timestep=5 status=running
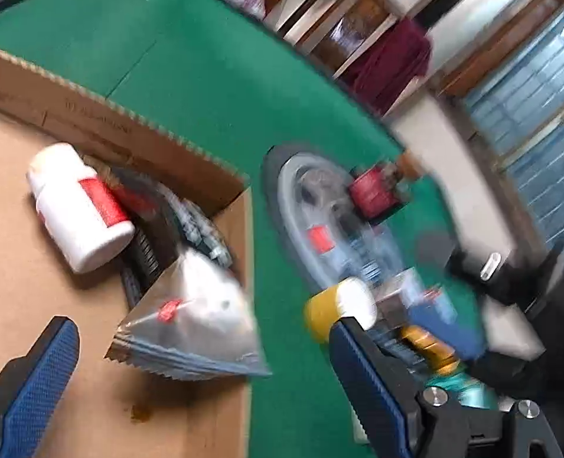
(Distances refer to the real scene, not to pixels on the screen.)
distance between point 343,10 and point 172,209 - 54 inches.
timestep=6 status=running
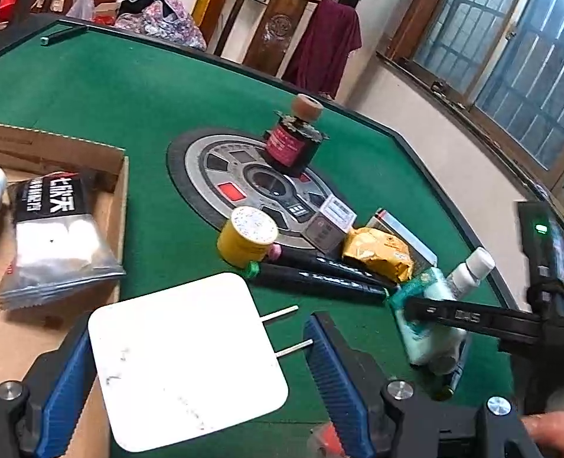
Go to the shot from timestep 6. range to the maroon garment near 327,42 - 49 inches.
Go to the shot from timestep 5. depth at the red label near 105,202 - 6 inches.
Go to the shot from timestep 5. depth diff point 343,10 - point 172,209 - 41 inches.
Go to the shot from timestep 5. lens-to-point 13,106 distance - 6 inches.
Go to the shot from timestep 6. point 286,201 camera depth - 16 inches.
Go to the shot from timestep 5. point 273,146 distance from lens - 14 inches.
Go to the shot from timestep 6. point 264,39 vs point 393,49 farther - Point 393,49.
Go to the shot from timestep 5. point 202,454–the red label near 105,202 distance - 5 inches.
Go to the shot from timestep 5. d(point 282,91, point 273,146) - 6 inches.
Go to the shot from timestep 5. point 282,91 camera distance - 18 inches.
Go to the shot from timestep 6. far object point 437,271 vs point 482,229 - Point 482,229.
